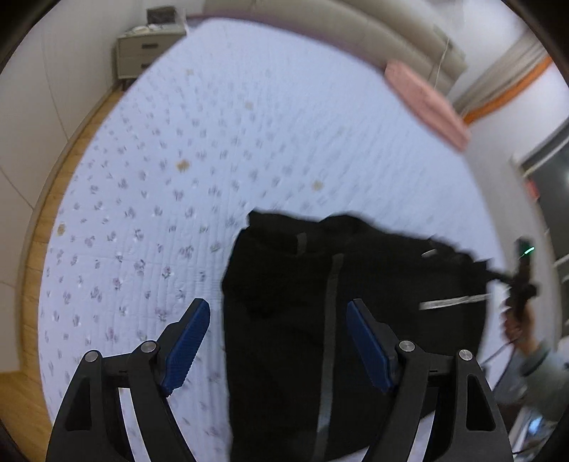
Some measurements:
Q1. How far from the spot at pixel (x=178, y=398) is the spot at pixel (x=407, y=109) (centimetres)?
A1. roughly 131.7 cm

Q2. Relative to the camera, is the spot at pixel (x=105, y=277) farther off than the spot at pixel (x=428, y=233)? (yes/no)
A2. no

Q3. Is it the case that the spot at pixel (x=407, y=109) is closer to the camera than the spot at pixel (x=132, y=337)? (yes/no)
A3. no

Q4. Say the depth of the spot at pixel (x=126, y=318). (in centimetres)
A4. It's about 17.7 cm away.

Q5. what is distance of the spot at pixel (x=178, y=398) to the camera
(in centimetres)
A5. It's roughly 16.5 cm from the lens.

